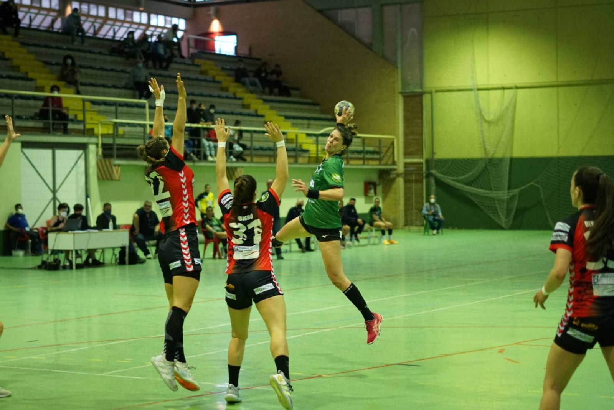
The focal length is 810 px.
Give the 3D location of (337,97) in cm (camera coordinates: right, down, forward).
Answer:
(137, -485, 3650)

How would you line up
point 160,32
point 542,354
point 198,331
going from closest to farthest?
point 542,354 < point 198,331 < point 160,32

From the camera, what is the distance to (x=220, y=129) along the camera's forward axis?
697 cm

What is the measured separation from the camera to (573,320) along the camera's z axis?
4.76 metres

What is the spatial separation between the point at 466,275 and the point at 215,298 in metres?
5.46

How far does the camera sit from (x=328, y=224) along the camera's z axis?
870 centimetres

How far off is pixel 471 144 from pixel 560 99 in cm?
387

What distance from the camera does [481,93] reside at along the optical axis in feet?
108

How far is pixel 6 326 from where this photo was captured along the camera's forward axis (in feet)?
35.2

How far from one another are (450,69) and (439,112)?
1.81m

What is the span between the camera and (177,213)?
6.96 meters

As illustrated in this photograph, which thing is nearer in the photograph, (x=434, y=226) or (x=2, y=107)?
(x=2, y=107)

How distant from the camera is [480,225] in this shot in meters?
33.3

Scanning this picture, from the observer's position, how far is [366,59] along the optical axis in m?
35.5

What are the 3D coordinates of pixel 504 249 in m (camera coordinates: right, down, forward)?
(5.47, 1.25, 22.55)

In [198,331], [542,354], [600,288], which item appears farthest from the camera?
[198,331]

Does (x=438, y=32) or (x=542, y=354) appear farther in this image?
(x=438, y=32)

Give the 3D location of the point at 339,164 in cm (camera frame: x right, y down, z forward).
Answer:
(35, -43, 855)

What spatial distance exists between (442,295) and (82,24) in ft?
86.1

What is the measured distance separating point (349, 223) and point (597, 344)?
16.1m

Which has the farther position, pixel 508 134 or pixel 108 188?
pixel 508 134

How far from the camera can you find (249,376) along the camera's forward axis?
7.52 metres

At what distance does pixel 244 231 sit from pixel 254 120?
26764mm
